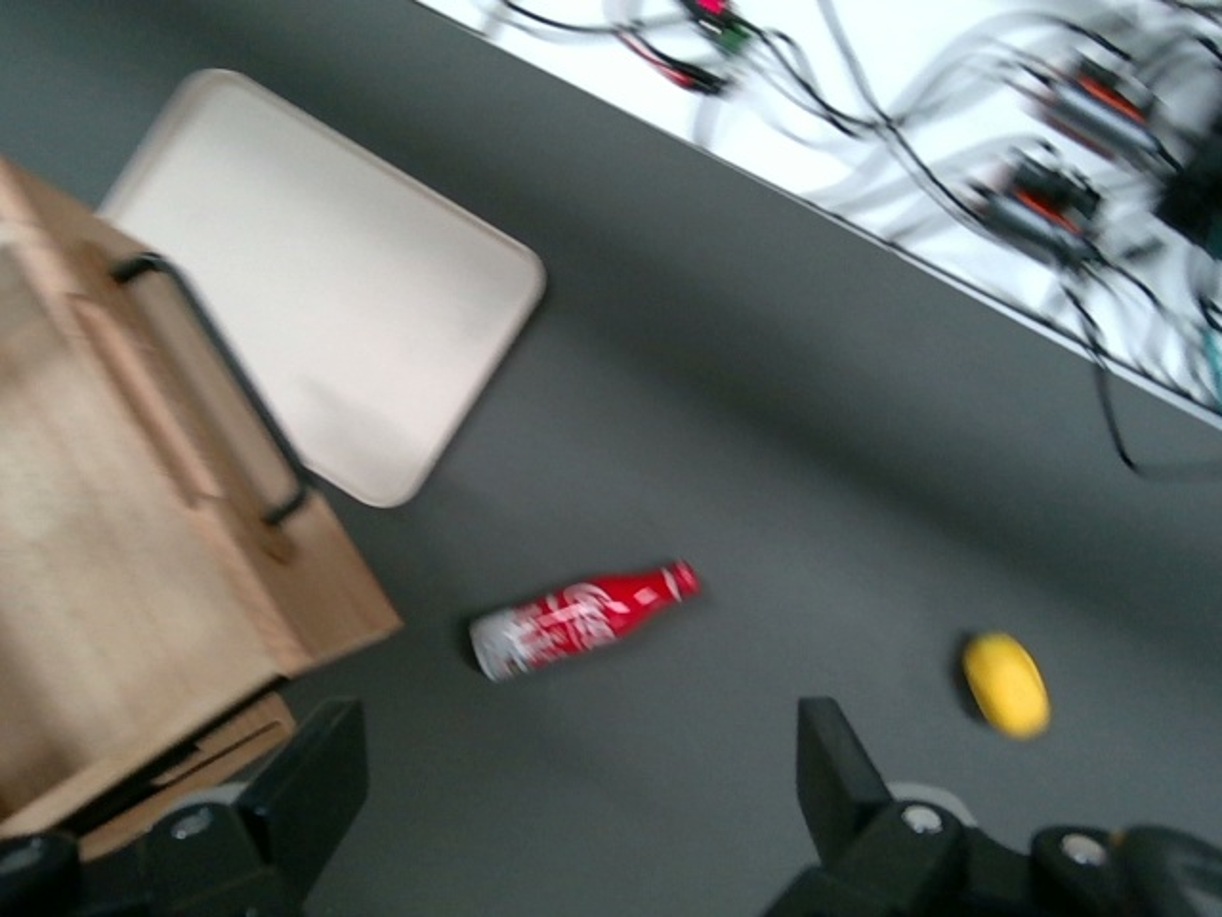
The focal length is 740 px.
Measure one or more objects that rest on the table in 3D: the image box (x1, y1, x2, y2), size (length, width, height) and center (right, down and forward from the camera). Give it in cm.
1. yellow lemon: [962, 632, 1050, 739], [8.6, 5.3, 4.7], [32.9, 19.1, 61.3] cm
2. red bottle: [470, 560, 699, 682], [19.2, 5.4, 4.0], [-2.2, 13.2, 62.6] cm

